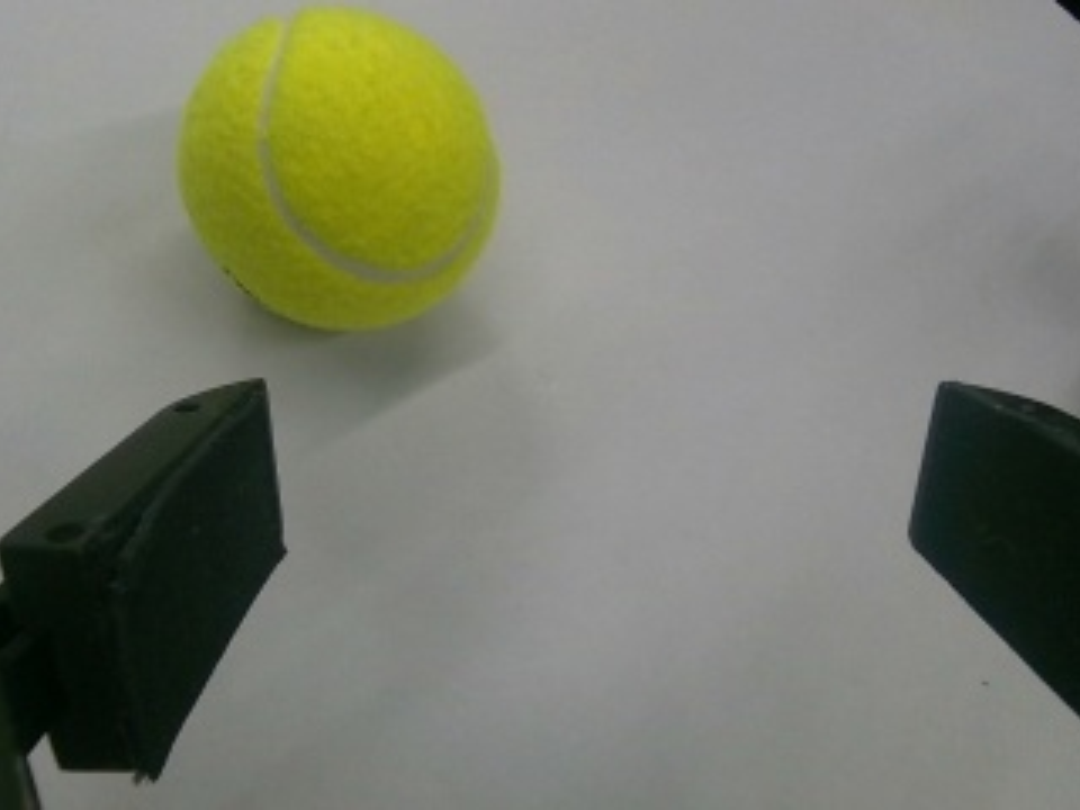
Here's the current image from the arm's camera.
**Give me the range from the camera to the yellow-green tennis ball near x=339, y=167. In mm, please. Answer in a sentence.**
In camera coordinates, the yellow-green tennis ball near x=339, y=167 has a depth of 131 mm.

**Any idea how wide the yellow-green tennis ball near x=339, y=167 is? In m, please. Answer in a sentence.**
The estimated width of the yellow-green tennis ball near x=339, y=167 is 0.061 m.

